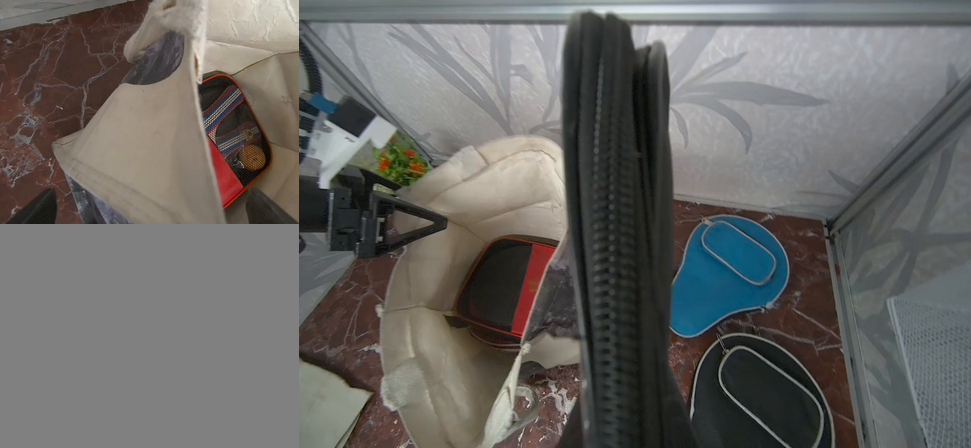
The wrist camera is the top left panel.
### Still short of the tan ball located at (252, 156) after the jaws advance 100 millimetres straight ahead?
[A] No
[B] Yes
[B]

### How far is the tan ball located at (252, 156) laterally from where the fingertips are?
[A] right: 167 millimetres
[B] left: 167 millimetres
[A]

